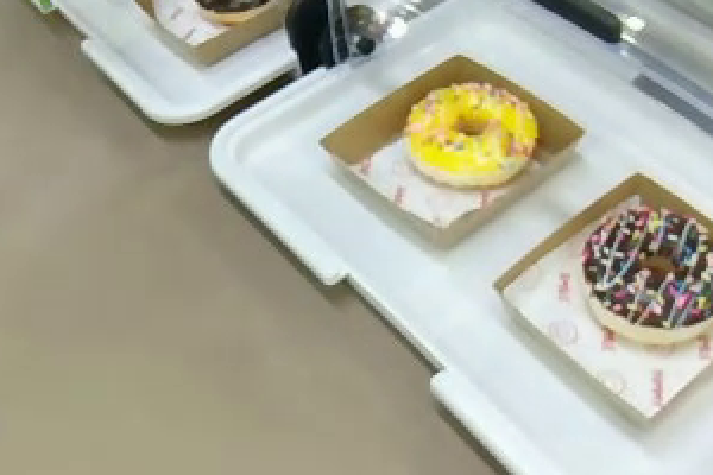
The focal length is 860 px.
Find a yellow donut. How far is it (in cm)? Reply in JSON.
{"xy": [474, 136], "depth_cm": 58.0}
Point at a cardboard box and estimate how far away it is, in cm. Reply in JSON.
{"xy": [445, 214], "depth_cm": 57.5}
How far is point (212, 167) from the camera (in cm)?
62.4
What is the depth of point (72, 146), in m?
0.715
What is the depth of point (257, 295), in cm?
58.2
